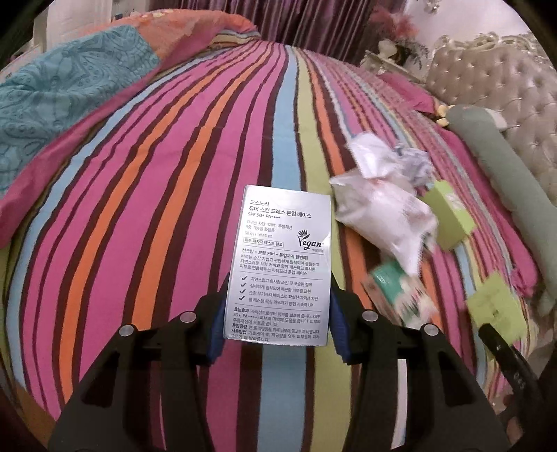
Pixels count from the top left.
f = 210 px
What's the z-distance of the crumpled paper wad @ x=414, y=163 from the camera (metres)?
Roughly 0.24 meters.

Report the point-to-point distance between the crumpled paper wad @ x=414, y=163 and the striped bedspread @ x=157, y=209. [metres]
Roughly 0.31 meters.

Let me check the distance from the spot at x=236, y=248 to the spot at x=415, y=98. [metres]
Roughly 1.09 meters.

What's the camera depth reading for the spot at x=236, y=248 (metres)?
Roughly 0.09 meters.

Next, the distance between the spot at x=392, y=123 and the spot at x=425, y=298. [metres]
Roughly 0.46 meters.

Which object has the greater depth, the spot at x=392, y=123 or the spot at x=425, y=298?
The spot at x=392, y=123.

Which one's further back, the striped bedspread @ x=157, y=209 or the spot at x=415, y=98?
The spot at x=415, y=98.

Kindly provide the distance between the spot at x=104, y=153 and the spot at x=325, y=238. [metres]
Roughly 0.27 meters.

